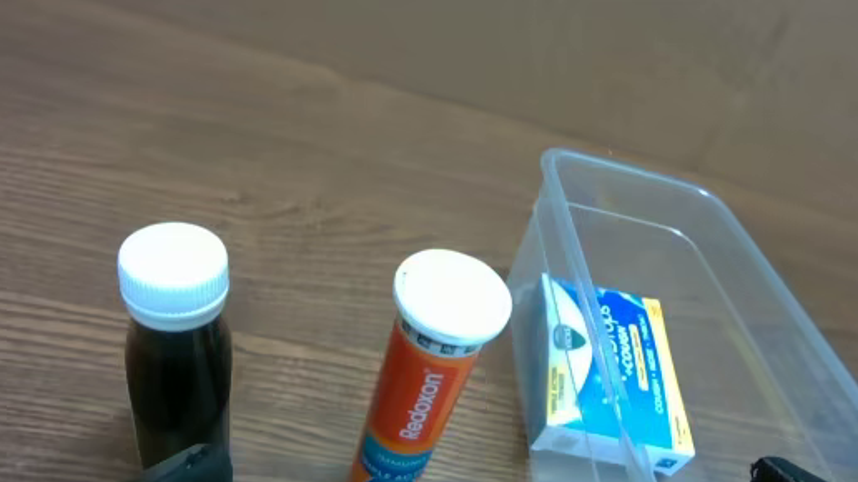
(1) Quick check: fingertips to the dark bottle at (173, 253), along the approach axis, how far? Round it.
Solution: 3 inches
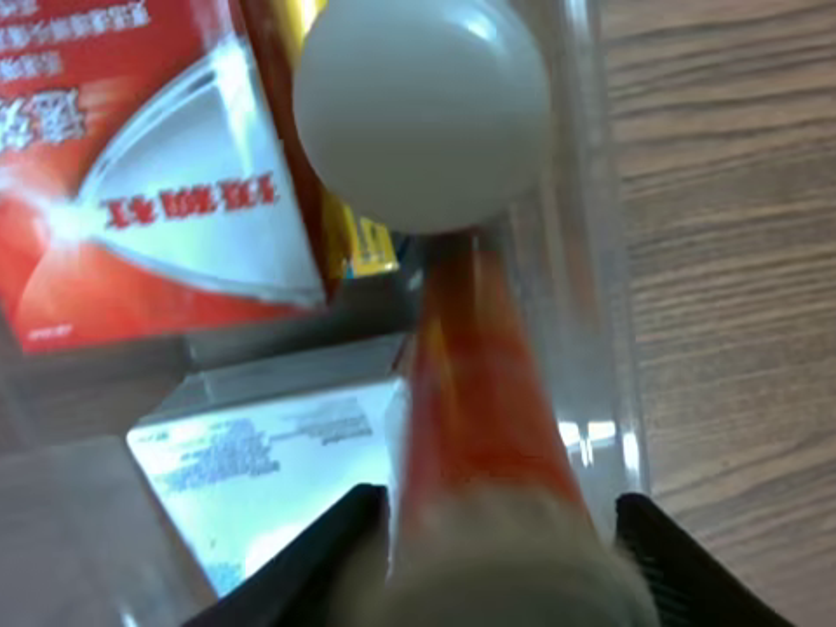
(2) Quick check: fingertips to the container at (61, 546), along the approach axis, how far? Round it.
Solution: 3 inches
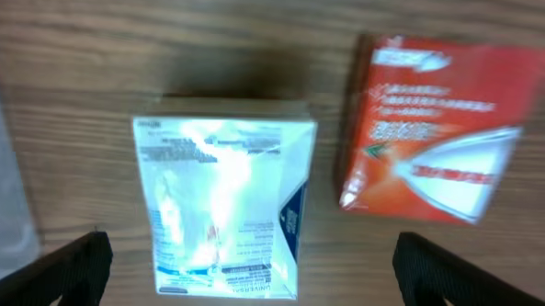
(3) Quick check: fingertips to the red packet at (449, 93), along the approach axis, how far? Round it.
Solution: 2 inches
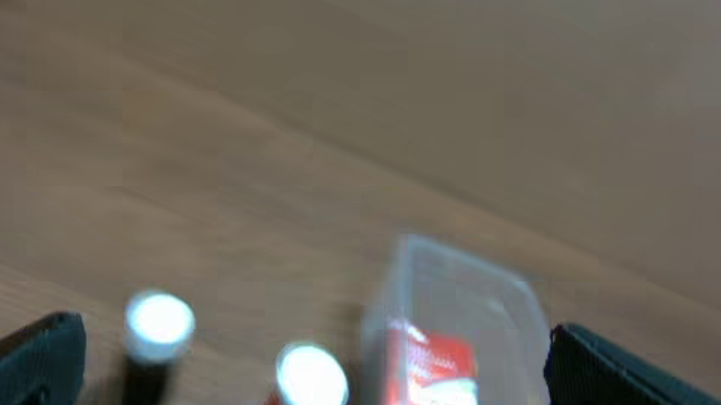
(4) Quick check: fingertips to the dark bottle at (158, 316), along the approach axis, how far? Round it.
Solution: 5 inches
